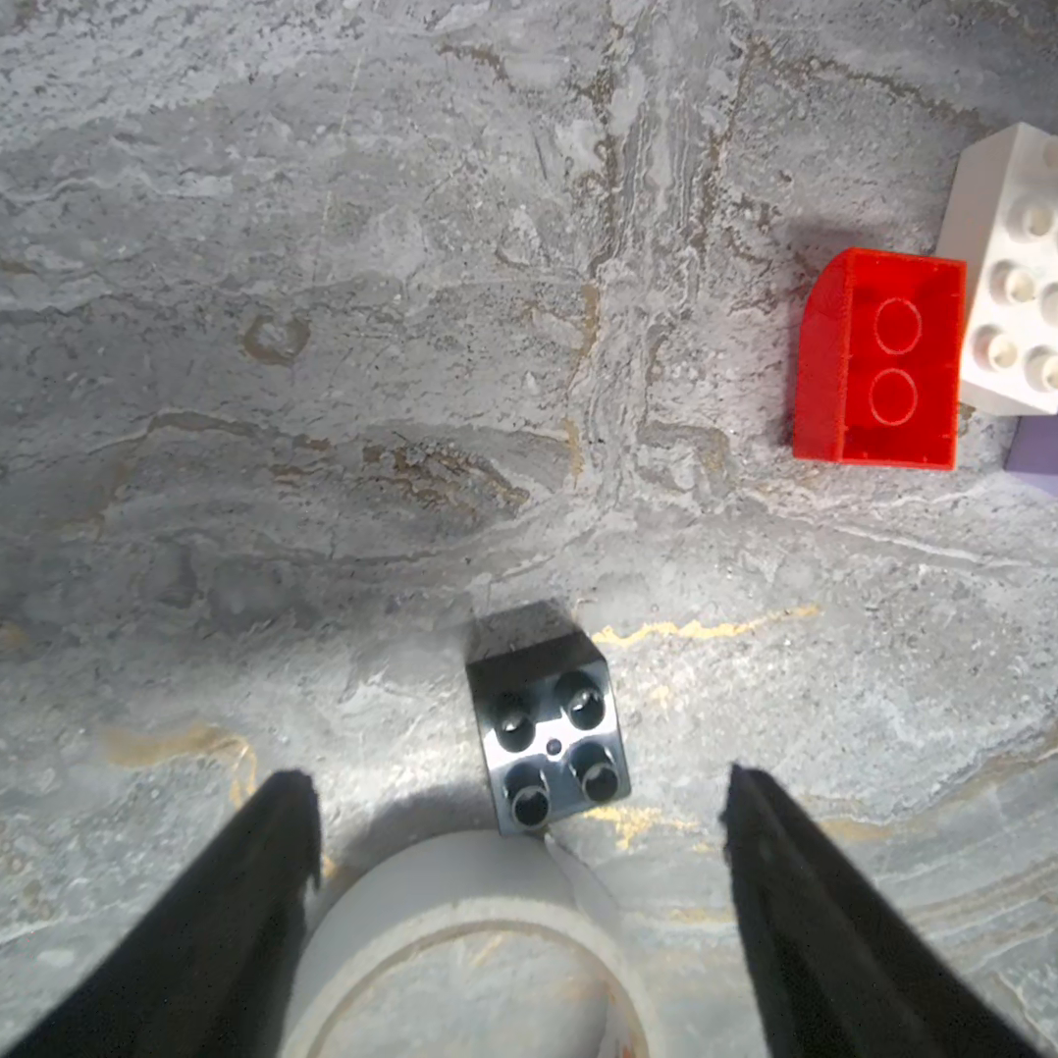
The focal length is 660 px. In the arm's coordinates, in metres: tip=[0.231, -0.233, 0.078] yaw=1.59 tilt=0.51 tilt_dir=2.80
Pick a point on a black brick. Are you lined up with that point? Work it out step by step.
Black brick: pixel (551, 730)
Spot straight below the gripper: (473, 666)
Error right in the picture ≈ 0.017 m
Error up in the picture ≈ -0.011 m
Picture right, in the arm's axes = (cos(yaw), sin(yaw)) = (cos(1.59), sin(1.59)) = (-0.019, 1.000)
Picture up, in the arm's axes = (-sin(yaw), cos(yaw)) = (-1.000, -0.019)
Move = error right × picture right + error up × picture up = 0.017 × (-0.019, 1.000) + (-0.011) × (-1.000, -0.019) = (0.011, 0.017) m
Target = tip + move = (0.231, -0.233) + (0.011, 0.017) = (0.242, -0.216) m
Length of the move = √(0.011² + 0.017²) = 0.02025 m
Lined up (within 0.02 m)? 0.02025 ≥ 0.02, so no
